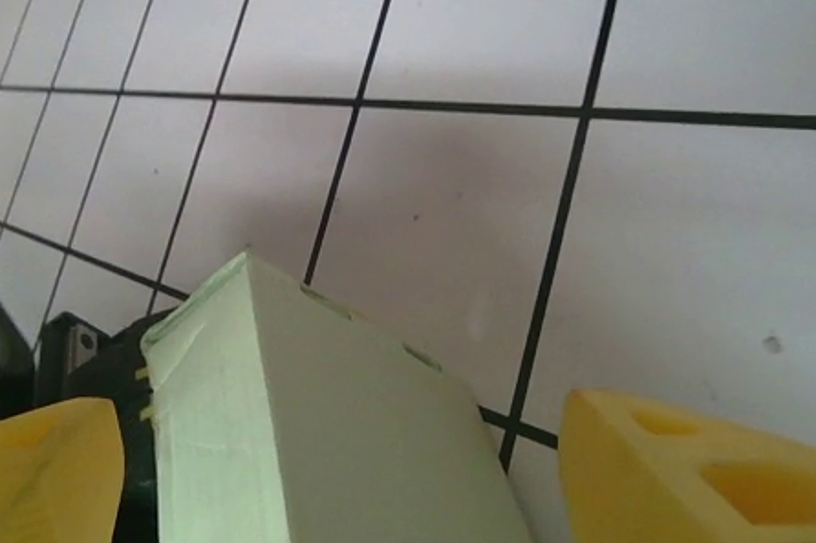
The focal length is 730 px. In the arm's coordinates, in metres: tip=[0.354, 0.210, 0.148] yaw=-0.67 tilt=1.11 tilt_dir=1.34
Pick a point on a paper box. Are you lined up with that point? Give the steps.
Paper box: pixel (328, 465)
Going straight down, the gripper lands at: (681, 484)
Offset right in the picture: about -0.040 m
Offset up in the picture: about 0.003 m
Picture right, in the arm's axes = (cos(yaw), sin(yaw)) = (cos(-0.67), sin(-0.67)) = (0.784, -0.621)
Picture up, in the arm's axes = (-sin(yaw), cos(yaw)) = (0.621, 0.784)
Move = offset right * picture right + offset up * picture up = -0.040 * (0.784, -0.621) + 0.003 * (0.621, 0.784) = (-0.029, 0.027) m
Goal = tip + move = (0.354, 0.210) + (-0.029, 0.027) = (0.325, 0.237) m
Distance to move = sqrt((-0.029)^2 + 0.027^2) = 0.040 m
Lined up (within 0.02 m)? 0.040 >= 0.02, so no
